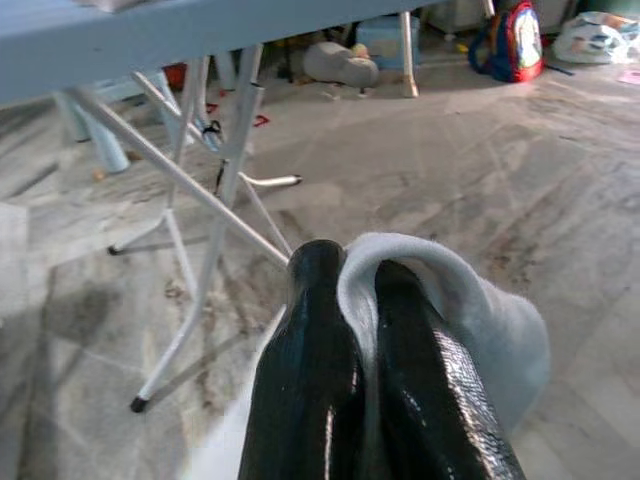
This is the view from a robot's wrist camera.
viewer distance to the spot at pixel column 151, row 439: 79.2 centimetres
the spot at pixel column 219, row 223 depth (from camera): 72.7 centimetres
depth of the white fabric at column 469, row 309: 7.8 centimetres
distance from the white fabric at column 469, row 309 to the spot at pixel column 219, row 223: 68.5 centimetres
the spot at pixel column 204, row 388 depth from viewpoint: 84.8 centimetres
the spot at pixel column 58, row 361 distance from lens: 91.8 centimetres
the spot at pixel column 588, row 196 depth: 118.6 centimetres
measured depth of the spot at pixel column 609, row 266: 100.1 centimetres
